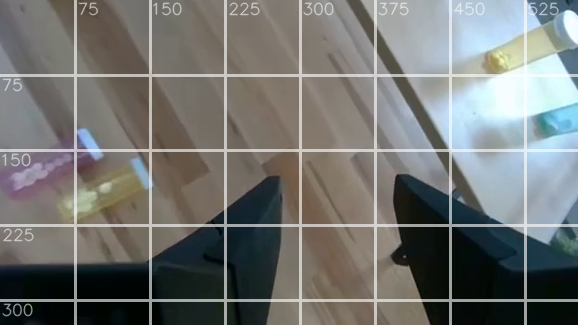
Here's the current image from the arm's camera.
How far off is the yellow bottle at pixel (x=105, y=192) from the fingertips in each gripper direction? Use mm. 171 left, 88 down, 144 forward
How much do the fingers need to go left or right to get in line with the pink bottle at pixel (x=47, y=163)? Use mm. 208 left
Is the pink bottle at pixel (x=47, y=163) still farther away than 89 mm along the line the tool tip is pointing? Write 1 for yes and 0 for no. 1
